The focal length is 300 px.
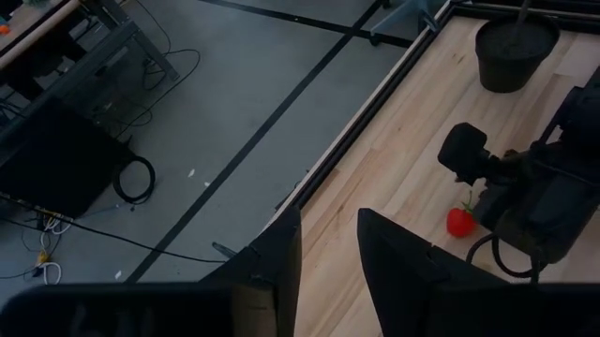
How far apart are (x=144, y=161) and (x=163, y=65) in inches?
37.33

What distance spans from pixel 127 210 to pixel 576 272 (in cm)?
216.6

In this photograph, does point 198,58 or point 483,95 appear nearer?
point 483,95

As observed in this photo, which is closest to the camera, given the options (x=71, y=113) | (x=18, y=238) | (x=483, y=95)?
(x=483, y=95)

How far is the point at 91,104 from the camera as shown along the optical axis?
7.668 feet

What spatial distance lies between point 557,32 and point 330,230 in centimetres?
51.9

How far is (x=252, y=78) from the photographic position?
2.254 m

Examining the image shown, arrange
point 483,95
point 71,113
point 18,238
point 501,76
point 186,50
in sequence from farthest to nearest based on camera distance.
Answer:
point 186,50, point 18,238, point 71,113, point 483,95, point 501,76

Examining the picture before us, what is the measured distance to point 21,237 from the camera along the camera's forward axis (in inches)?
84.70

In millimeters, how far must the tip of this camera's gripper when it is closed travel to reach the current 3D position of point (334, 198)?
483

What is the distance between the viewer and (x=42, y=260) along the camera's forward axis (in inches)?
76.54

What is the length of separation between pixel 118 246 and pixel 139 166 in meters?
0.566

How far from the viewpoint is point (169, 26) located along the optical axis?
310.2 cm

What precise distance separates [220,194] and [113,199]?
2.784 ft

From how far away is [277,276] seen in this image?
0.199ft

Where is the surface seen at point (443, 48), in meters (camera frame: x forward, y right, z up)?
(0.697, 0.328, 0.285)

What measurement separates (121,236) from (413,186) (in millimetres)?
1902

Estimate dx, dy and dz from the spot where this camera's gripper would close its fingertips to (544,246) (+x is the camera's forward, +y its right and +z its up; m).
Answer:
(0.173, 0.218, -0.052)

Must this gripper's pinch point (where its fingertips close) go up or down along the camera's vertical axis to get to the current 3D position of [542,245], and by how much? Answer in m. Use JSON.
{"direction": "down", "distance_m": 0.052}

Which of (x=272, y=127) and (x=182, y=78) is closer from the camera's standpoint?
(x=272, y=127)

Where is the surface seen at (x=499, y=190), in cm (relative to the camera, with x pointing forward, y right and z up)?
(36.8, 24.1, -2.4)

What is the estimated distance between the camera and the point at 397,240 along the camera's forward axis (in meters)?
0.079

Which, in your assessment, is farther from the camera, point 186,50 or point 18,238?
point 186,50

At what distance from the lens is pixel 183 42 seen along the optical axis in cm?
284.3

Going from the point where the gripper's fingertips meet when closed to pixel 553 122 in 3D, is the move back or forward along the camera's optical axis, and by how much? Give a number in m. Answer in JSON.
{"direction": "forward", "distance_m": 0.165}

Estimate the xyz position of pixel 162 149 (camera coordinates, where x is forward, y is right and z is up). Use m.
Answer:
(2.156, -0.994, 0.155)

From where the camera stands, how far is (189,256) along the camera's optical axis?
163.5 cm
